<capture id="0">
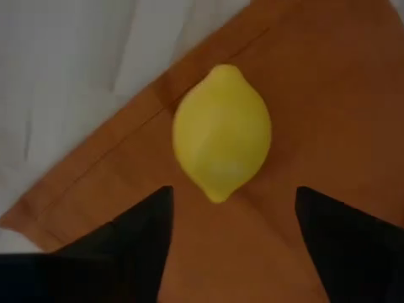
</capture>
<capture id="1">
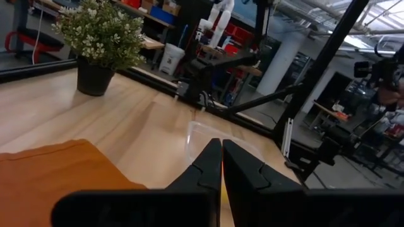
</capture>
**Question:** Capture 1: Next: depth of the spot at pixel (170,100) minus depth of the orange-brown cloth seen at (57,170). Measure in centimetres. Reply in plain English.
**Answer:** Just about 44 centimeters.

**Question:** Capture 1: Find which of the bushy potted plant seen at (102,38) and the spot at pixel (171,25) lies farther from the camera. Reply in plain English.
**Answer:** the spot at pixel (171,25)

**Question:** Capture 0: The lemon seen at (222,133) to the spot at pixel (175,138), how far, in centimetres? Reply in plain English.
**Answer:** 2 centimeters

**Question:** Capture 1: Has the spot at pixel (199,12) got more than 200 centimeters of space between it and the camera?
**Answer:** Yes.

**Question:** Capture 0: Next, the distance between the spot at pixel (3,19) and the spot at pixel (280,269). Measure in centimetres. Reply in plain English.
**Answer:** 20 centimeters or so.

